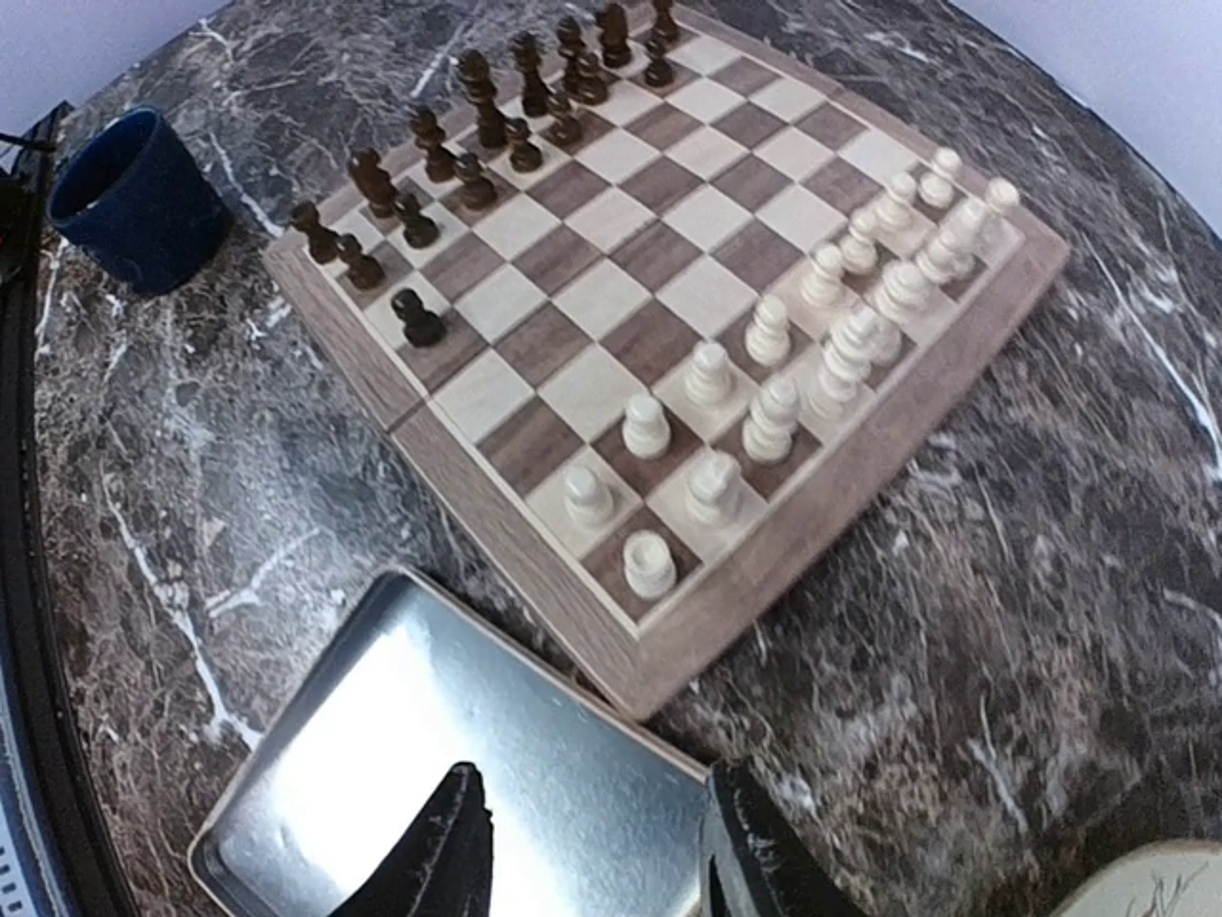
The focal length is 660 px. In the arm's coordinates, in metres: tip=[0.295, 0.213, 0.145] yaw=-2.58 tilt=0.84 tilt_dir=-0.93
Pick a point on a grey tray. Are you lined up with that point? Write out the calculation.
Grey tray: pixel (417, 688)
Where the gripper would land, going straight down: (633, 750)
Offset right in the image ≈ -0.082 m
Offset up in the image ≈ 0.022 m
Image right, in the arm's axes = (cos(yaw), sin(yaw)) = (cos(-2.58), sin(-2.58)) = (-0.846, -0.533)
Image up, in the arm's axes = (-sin(yaw), cos(yaw)) = (0.533, -0.846)
Move = offset right × image right + offset up × image up = -0.082 × (-0.846, -0.533) + 0.022 × (0.533, -0.846) = (0.081, 0.025) m
New position = tip + move = (0.295, 0.213) + (0.081, 0.025) = (0.376, 0.238) m
Distance to move = √(0.081² + 0.025²) = 0.085 m
Lined up (within 0.02 m)? 0.085 ≥ 0.02, so no
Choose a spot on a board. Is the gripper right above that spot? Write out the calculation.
Board: pixel (617, 256)
Where the gripper would land, going straight down: (633, 750)
Offset right in the image ≈ 0.000 m
Offset up in the image ≈ 0.191 m
Image right, in the arm's axes = (cos(yaw), sin(yaw)) = (cos(-2.58), sin(-2.58)) = (-0.846, -0.533)
Image up, in the arm's axes = (-sin(yaw), cos(yaw)) = (0.533, -0.846)
Move = offset right × image right + offset up × image up = 0.000 × (-0.846, -0.533) + 0.191 × (0.533, -0.846) = (0.102, -0.162) m
New position = tip + move = (0.295, 0.213) + (0.102, -0.162) = (0.397, 0.051) m
Distance to move = √(0.102² + (-0.162)²) = 0.191 m
Lined up (within 0.02 m)? 0.191 ≥ 0.02, so no
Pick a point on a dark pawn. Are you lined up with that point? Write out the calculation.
Dark pawn: pixel (319, 239)
Where the gripper would land, going straight down: (633, 750)
Offset right in the image ≈ -0.137 m
Offset up in the image ≈ 0.213 m
Image right, in the arm's axes = (cos(yaw), sin(yaw)) = (cos(-2.58), sin(-2.58)) = (-0.846, -0.533)
Image up, in the arm's axes = (-sin(yaw), cos(yaw)) = (0.533, -0.846)
Move = offset right × image right + offset up × image up = -0.137 × (-0.846, -0.533) + 0.213 × (0.533, -0.846) = (0.229, -0.107) m
New position = tip + move = (0.295, 0.213) + (0.229, -0.107) = (0.524, 0.106) m
Distance to move = √(0.229² + (-0.107)²) = 0.253 m
Lined up (within 0.02 m)? 0.253 ≥ 0.02, so no
